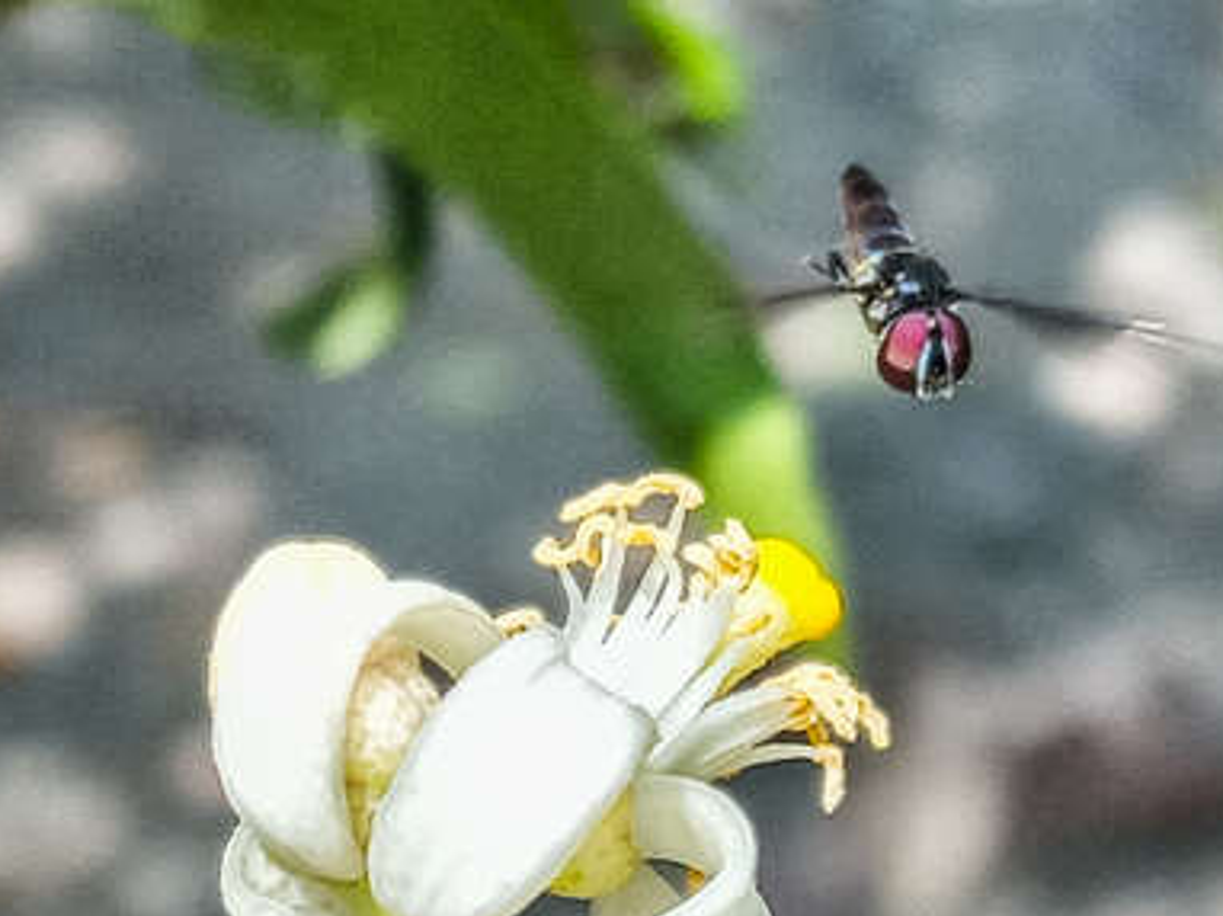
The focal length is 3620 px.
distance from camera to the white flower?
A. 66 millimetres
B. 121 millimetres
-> B. 121 millimetres
